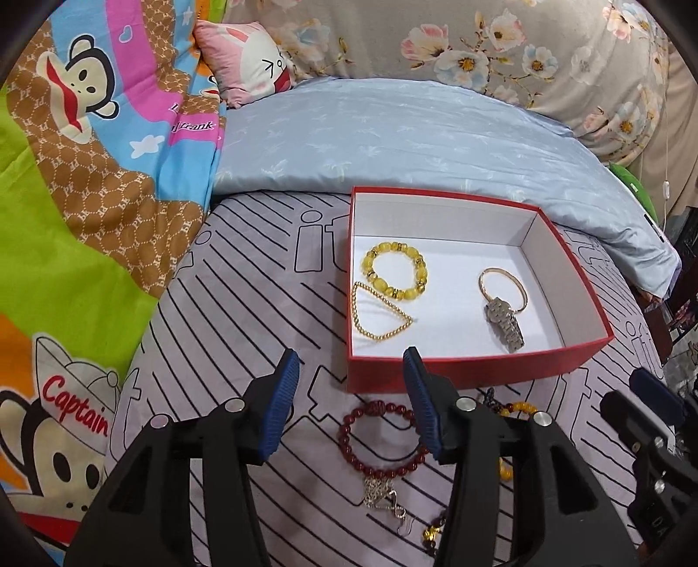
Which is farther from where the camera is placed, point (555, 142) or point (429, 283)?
point (555, 142)

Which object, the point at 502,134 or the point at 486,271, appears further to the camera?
the point at 502,134

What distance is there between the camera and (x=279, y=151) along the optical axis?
1.249ft

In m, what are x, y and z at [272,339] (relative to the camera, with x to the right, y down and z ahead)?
(-0.066, 0.047, 0.219)

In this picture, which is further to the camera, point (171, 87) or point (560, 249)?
point (171, 87)

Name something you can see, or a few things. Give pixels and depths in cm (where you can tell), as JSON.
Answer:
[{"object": "dark-red bracelet", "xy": [380, 441]}, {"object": "matt striped cotton sheet", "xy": [244, 305], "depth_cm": 23.9}]

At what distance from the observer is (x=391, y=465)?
155mm

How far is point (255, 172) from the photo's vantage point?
0.340m

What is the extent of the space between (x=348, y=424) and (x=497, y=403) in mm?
120

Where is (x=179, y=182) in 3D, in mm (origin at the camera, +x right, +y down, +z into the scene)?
(-248, -148, 318)

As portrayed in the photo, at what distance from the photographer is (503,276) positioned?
0.881 feet

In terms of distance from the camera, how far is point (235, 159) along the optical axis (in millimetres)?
368

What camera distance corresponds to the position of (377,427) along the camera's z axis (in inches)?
6.87

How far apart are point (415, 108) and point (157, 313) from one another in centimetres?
73.3

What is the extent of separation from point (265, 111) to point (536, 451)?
755 millimetres

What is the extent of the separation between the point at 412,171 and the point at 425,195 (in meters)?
0.107

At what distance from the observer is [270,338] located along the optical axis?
21.9cm

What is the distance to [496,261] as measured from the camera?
0.284m
